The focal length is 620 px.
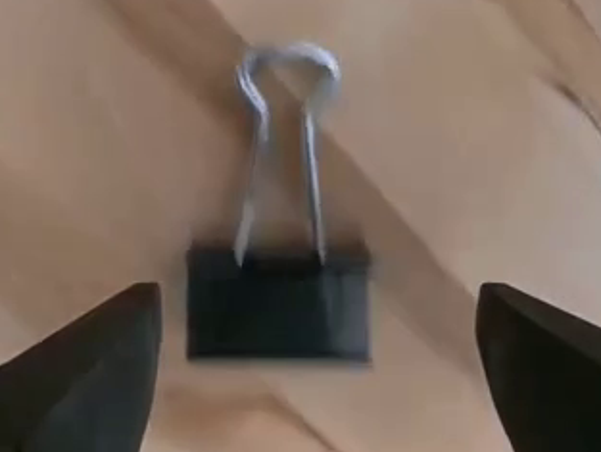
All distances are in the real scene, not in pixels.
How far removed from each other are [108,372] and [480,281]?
7.6 centimetres

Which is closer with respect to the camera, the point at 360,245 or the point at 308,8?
the point at 308,8

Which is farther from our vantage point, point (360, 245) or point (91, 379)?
point (360, 245)

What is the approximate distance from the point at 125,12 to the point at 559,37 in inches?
2.75

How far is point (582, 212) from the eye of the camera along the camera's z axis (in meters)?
0.119

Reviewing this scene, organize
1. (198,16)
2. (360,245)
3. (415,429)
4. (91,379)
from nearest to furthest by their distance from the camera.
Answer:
(91,379) < (198,16) < (360,245) < (415,429)

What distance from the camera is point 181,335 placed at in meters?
0.124

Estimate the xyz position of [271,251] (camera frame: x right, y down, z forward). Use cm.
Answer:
(-0.5, 0.5, 11.6)

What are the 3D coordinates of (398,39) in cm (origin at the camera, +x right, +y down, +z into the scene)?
(1.6, -3.0, 10.0)

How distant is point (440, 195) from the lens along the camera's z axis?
4.49 inches

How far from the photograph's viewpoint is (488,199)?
11.6 cm

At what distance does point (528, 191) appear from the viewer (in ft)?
0.380

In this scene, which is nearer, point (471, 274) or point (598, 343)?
point (598, 343)

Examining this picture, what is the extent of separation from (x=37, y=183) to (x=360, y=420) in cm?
8.4

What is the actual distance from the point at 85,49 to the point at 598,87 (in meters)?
0.085

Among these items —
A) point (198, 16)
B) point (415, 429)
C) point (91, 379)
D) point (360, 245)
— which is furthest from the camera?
point (415, 429)

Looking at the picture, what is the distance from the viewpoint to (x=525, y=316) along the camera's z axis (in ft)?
0.299

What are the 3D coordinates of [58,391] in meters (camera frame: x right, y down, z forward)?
(-0.026, 0.018, 0.066)

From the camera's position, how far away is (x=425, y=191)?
0.113 metres

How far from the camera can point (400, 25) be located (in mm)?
99

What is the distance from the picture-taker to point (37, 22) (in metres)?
0.092

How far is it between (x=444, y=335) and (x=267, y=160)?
53mm

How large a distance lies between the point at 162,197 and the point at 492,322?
5.8 centimetres
